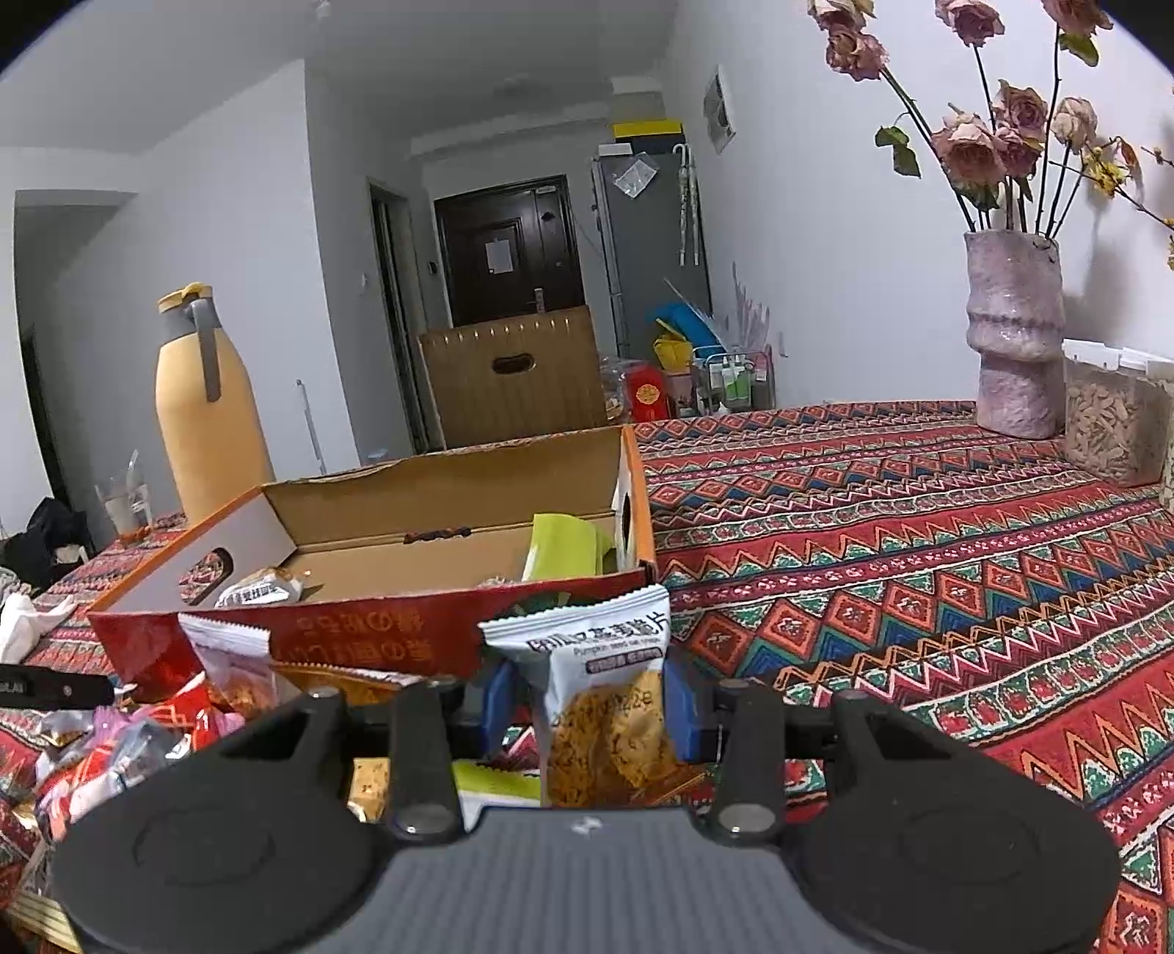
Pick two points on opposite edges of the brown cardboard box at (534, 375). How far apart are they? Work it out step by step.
True span ≈ 37.7 cm
Edges: (432, 390), (598, 366)
Span in pixels = √((598 − 432)² + (390 − 366)²) = 168 px
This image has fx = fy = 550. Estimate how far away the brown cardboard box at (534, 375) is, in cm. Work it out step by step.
Depth = focal length × true span ÷ span in pixels = 550 × 37.7 ÷ 168 = 123.4 cm
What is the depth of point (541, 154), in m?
3.91
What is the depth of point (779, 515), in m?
0.38
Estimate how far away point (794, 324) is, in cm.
161.0
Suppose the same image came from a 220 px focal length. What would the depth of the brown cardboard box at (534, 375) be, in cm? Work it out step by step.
Depth = focal length × true span ÷ span in pixels = 220 × 37.7 ÷ 168 = 49.4 cm
